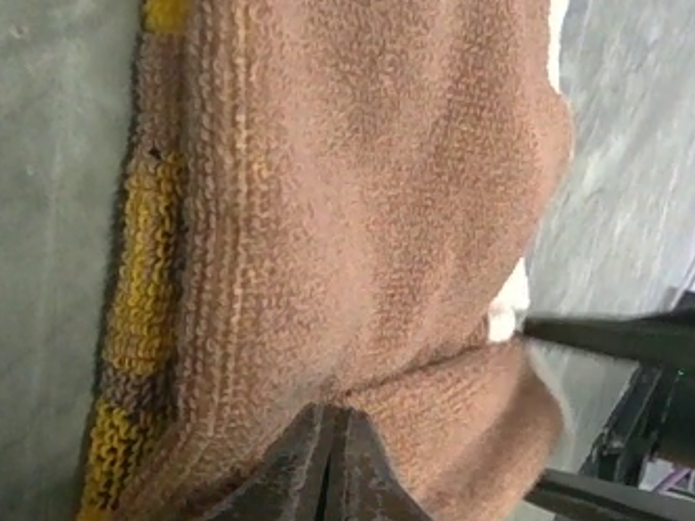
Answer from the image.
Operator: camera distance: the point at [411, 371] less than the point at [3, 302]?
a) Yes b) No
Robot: b
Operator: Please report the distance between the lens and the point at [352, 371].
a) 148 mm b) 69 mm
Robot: a
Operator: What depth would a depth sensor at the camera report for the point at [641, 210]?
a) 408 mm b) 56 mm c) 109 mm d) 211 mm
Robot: a
